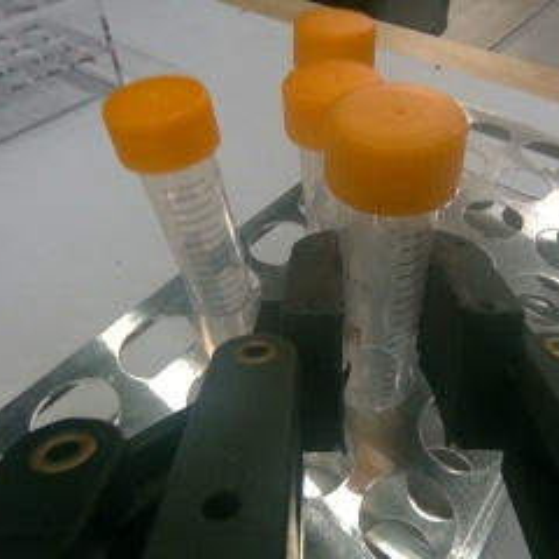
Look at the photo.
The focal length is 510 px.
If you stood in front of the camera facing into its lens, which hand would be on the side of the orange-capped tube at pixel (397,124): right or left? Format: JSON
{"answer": "left"}
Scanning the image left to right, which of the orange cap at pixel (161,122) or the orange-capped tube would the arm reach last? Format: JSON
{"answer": "the orange-capped tube"}
